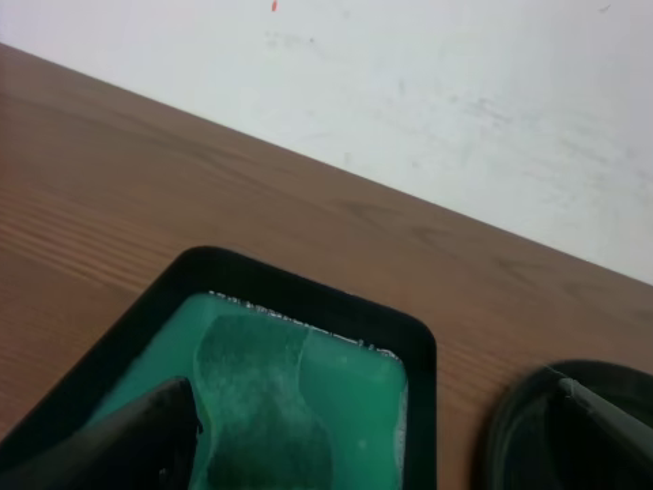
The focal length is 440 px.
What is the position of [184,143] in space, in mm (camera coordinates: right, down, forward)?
(-164, -118, 534)

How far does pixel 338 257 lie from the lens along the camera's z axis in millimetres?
429

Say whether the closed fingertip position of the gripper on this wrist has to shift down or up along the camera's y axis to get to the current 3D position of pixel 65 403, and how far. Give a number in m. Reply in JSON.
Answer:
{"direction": "down", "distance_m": 0.041}

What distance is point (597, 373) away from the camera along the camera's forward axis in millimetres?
350

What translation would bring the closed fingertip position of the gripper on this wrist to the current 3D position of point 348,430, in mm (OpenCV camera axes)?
(5, 80, 176)

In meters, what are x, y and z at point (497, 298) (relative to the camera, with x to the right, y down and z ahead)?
(0.180, 0.056, 0.449)

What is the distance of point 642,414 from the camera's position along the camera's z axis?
350mm

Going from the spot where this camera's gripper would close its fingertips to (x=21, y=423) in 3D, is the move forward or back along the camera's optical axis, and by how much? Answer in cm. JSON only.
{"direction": "forward", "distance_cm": 10.1}

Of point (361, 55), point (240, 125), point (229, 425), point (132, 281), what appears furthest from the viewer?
point (240, 125)

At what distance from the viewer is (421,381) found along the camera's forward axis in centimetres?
29.4

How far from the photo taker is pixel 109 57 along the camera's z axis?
1.935 ft

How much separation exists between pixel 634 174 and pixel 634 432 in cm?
57.7

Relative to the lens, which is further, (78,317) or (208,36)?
(208,36)

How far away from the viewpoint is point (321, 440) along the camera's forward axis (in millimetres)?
236

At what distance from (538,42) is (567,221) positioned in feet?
0.761

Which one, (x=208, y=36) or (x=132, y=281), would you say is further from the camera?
(x=208, y=36)

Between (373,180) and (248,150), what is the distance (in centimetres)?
16.5

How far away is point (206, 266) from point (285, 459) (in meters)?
0.149

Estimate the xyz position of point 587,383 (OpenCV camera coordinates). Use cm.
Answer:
(21.7, 11.5, 34.6)

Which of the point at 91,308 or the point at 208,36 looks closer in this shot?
the point at 91,308

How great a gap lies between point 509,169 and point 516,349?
0.254 metres

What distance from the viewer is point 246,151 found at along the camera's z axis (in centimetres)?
56.4

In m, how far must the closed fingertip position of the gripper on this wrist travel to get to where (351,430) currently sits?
0.194

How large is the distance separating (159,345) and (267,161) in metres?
0.318

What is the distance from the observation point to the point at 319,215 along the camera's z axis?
48.3 cm

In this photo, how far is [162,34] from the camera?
1.832ft

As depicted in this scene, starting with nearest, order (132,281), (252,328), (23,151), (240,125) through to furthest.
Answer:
(252,328), (132,281), (23,151), (240,125)
